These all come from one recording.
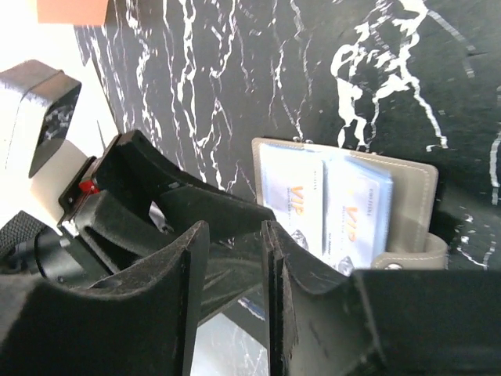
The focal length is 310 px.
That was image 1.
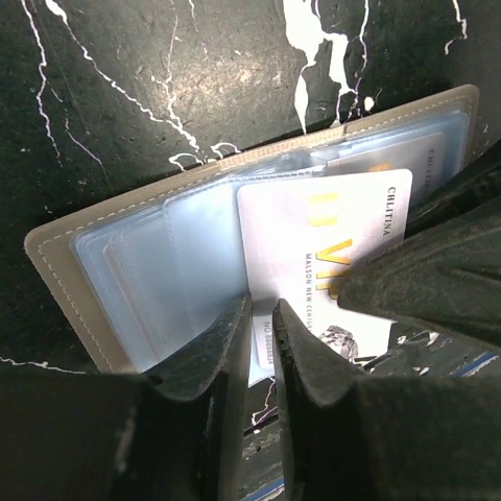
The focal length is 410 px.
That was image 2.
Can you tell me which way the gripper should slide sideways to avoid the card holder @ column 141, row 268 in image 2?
right
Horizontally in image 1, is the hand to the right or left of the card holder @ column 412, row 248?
left
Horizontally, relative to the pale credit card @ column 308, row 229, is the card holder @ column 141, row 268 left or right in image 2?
left
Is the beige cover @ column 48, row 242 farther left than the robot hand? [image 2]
yep
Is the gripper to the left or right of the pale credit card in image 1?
left
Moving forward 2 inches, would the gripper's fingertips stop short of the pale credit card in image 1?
yep
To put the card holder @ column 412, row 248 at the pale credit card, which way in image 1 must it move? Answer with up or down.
up
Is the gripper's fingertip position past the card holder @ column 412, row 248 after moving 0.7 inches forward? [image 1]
yep
